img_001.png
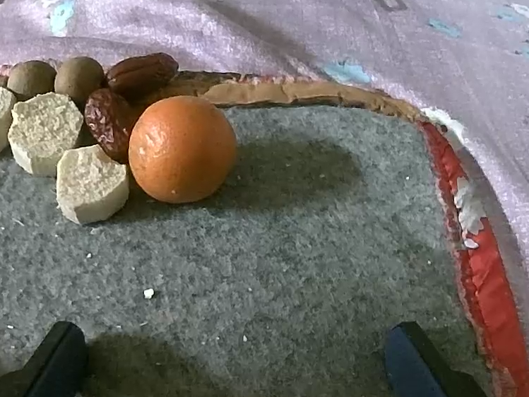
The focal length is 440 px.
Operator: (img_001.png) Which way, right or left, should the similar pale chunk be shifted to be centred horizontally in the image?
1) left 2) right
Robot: 2)
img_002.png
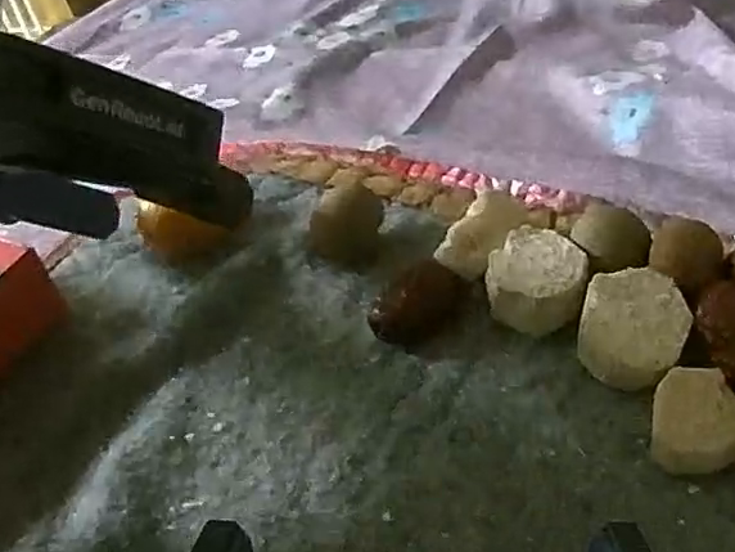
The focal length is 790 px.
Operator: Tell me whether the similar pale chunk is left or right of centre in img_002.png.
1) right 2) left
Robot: 1)
